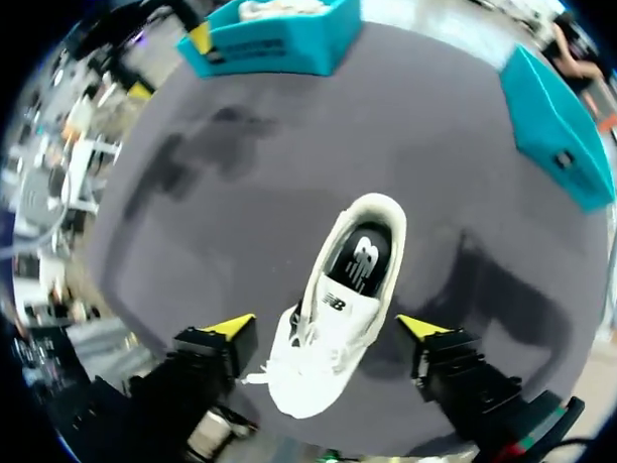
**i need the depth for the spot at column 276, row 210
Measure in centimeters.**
From the look of it, the spot at column 276, row 210 is 29.7 centimeters from the camera.

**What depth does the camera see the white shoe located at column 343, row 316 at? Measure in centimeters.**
The distance between the camera and the white shoe located at column 343, row 316 comes out to 16.0 centimeters.

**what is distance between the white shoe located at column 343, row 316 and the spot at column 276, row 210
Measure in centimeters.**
The segment joining the white shoe located at column 343, row 316 and the spot at column 276, row 210 has a length of 18.3 centimeters.

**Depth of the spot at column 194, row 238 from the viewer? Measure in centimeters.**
The camera sees the spot at column 194, row 238 at a depth of 31.5 centimeters.

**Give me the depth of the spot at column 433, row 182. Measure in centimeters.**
The camera is separated from the spot at column 433, row 182 by 26.6 centimeters.

